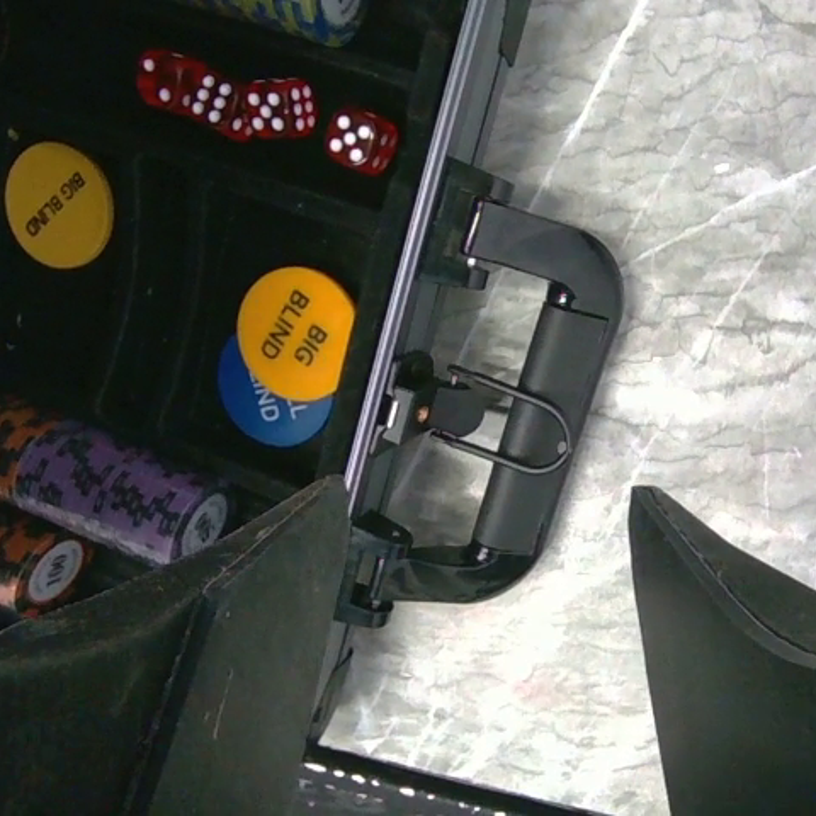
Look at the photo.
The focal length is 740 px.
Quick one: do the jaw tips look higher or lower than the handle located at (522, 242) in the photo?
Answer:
The jaw tips are lower in the photo.
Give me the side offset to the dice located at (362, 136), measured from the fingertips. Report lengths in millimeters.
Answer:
For the dice located at (362, 136): 43 mm to the left.
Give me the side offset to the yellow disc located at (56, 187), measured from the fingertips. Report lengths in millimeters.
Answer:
For the yellow disc located at (56, 187): 171 mm to the left.
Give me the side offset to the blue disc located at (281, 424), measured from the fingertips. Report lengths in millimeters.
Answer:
For the blue disc located at (281, 424): 81 mm to the left.
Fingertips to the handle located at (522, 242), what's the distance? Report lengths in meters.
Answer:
The gap is 0.104 m.
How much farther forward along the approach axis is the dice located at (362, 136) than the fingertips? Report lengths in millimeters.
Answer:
It's 136 mm.
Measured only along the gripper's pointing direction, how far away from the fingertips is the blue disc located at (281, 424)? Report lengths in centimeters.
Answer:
8.9 cm in the pointing direction.
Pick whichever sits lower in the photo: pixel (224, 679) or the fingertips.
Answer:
In the photo, pixel (224, 679) appears lower than the fingertips.
